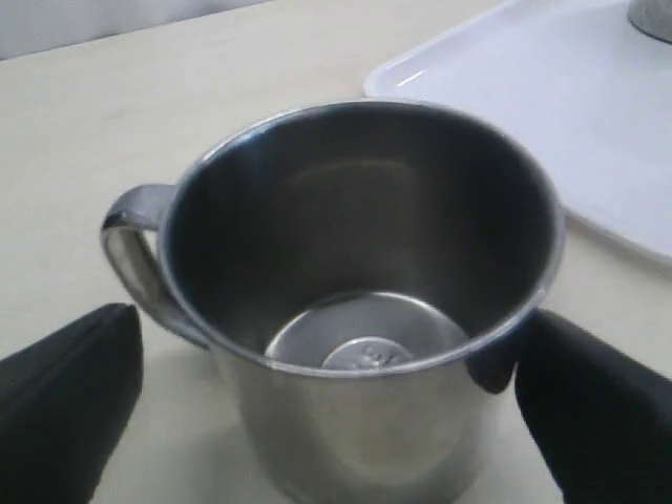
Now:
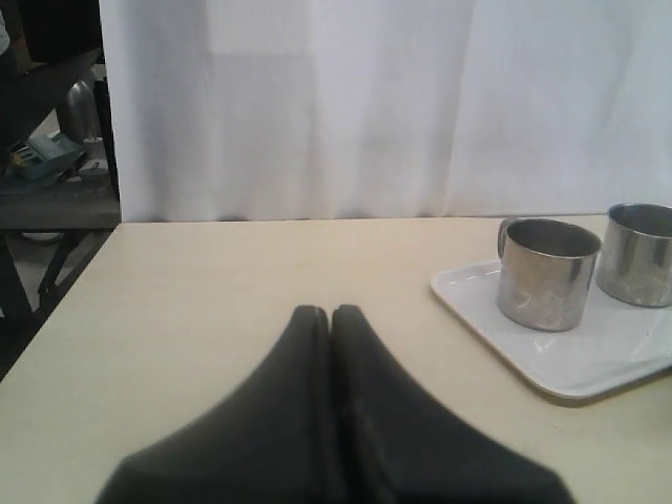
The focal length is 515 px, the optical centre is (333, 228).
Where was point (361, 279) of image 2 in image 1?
[232, 120]
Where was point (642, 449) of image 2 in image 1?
out of view
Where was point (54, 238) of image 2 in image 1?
out of view
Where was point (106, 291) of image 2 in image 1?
out of view
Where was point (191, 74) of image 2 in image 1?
out of view
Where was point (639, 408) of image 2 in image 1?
out of view
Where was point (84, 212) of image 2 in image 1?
out of view
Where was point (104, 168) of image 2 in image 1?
out of view
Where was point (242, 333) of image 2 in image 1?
out of view
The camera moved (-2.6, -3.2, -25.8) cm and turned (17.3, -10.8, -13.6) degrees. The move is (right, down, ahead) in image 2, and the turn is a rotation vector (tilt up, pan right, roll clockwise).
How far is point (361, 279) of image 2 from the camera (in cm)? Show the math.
Same point in image 1: (232, 120)
Lens distortion: small
Corrected for the turn = (232, 120) rotated by (-17.3, 10.8, 13.6) degrees = (340, 268)
Disparity in x = 340 - 361 = -21 px
Pixels from centre = 340 - 333 = 7 px
Depth = (focal length * move right - pixels from centre * move ahead) / disparity = (515 * (-2.6) - 7 * (-25.8)) / (-21) = (-1339 - (-180.6)) / (-21) = -1158.4 / (-21) = 55.2 cm
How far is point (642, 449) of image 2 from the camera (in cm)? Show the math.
Same point in image 1: out of view, so can't triangulate
Estimated depth: about 35.4 cm
